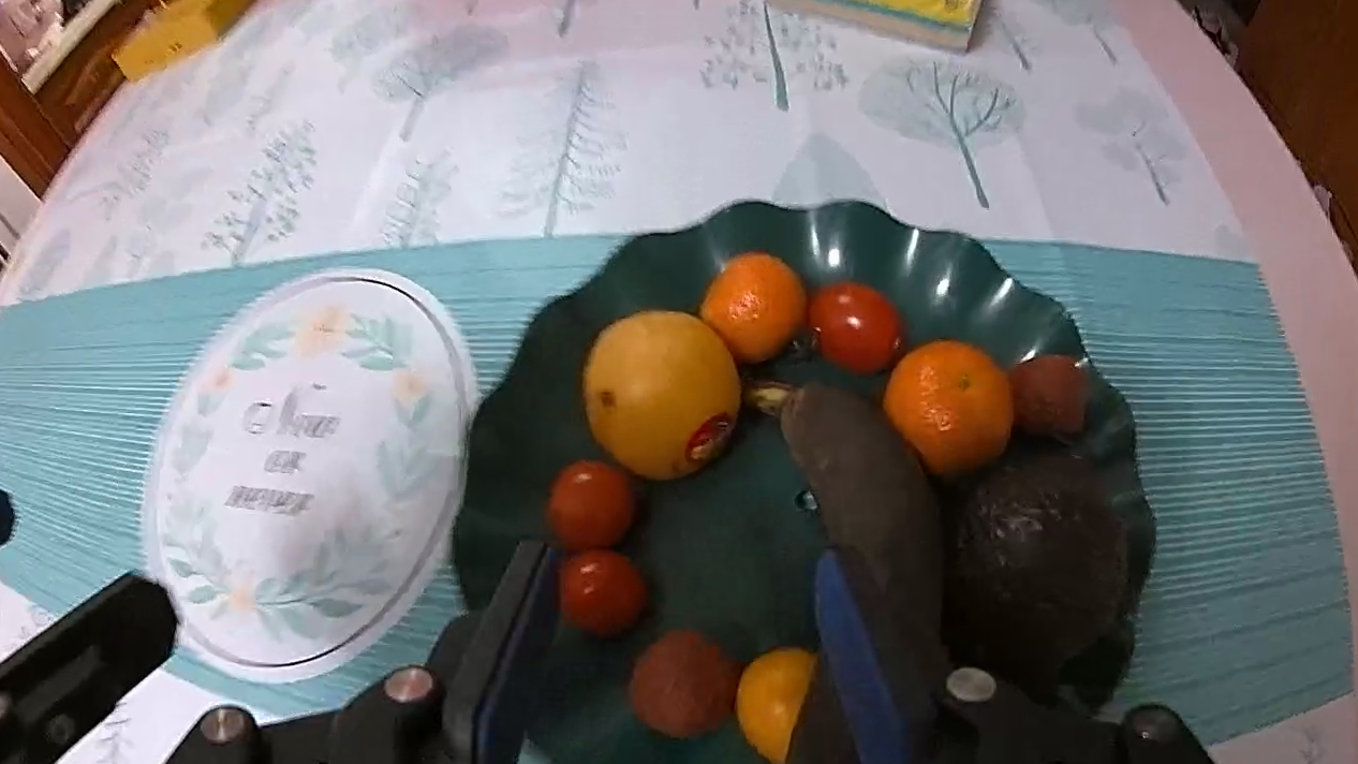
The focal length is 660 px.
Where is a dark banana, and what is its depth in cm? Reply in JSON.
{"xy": [873, 498], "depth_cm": 18.3}
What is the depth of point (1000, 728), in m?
0.066
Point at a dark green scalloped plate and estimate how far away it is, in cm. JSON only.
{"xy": [825, 219], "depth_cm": 25.3}
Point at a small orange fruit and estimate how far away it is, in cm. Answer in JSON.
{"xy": [777, 704], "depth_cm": 16.8}
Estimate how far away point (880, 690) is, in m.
0.079
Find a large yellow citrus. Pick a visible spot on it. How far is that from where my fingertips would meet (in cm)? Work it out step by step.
Where the fingertips would meet: at (692, 568), depth ≈ 12.9 cm
Large yellow citrus: at (661, 393), depth ≈ 19.8 cm
Forward = object depth - fingertip depth = 19.8 - 12.9 = 6.9 cm
Right of the fingertips ≈ -0.9 cm
Down from the fingertips ≈ -3.5 cm
Total distance = √(forward² + right² + down²) = √(6.9² + (-0.9)² + (-3.5)²) = 7.8 cm
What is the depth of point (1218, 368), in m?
0.230
